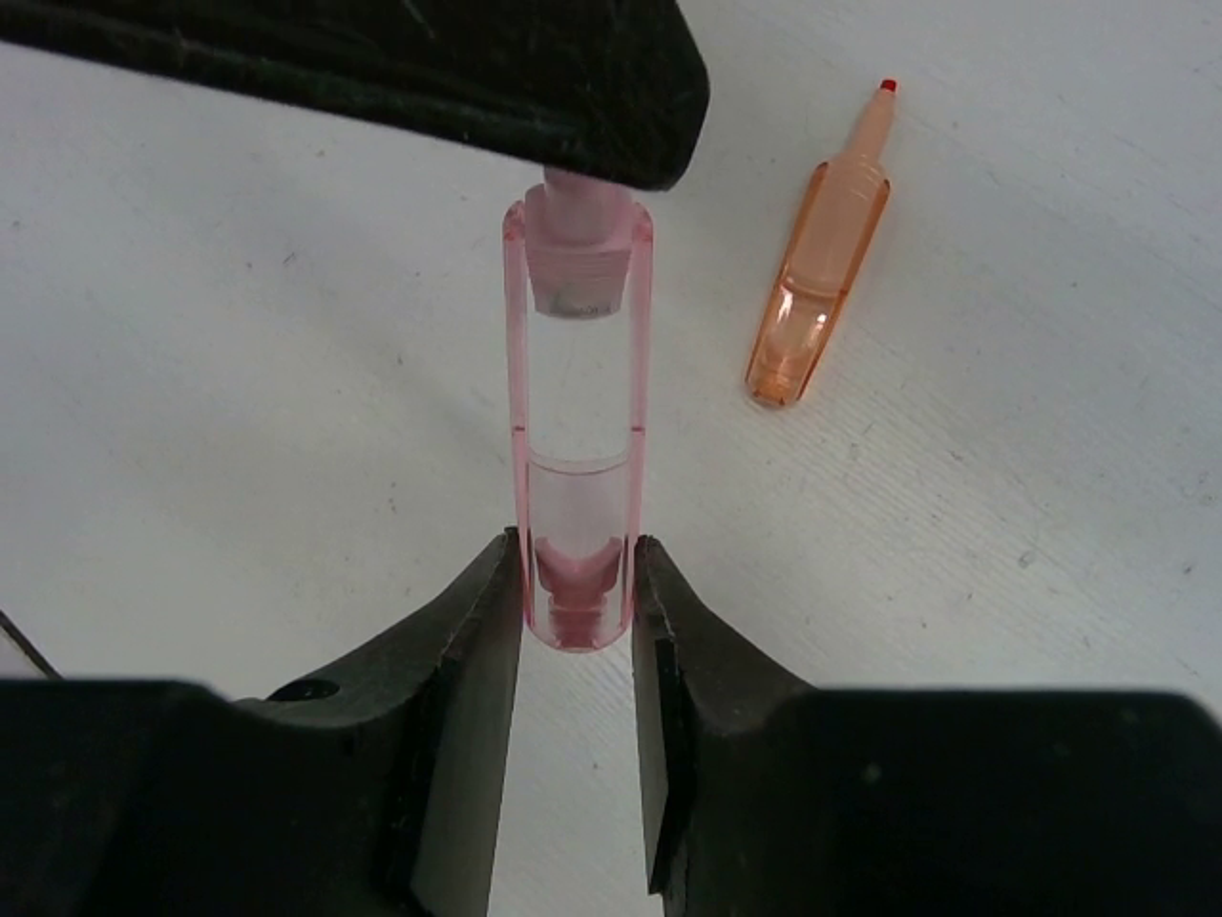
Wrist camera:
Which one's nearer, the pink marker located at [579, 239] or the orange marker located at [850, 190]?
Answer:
pink marker
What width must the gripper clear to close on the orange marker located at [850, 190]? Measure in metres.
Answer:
0.024
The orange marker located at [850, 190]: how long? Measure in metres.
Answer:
0.119
